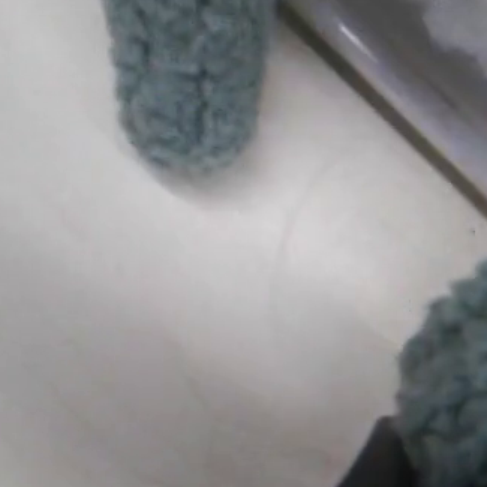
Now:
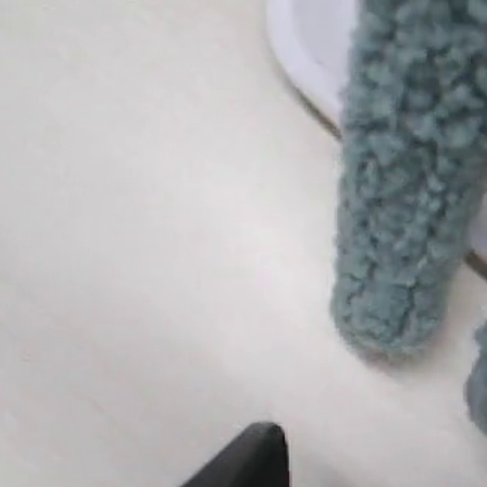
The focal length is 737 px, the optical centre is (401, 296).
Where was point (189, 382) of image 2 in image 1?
out of view
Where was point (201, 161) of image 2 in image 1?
out of view
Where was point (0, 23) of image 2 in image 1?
out of view
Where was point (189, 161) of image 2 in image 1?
out of view
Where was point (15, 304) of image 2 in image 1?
out of view
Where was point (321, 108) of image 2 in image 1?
out of view
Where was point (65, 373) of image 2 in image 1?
out of view
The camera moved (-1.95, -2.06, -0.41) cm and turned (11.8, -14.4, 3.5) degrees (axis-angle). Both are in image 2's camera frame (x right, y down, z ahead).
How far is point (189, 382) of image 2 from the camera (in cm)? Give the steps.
Match in image 1: out of view, so can't triangulate
Depth by eye ≈ 17.4 cm
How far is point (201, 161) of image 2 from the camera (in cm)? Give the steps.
Match in image 1: out of view, so can't triangulate
Depth by eye ≈ 18.7 cm
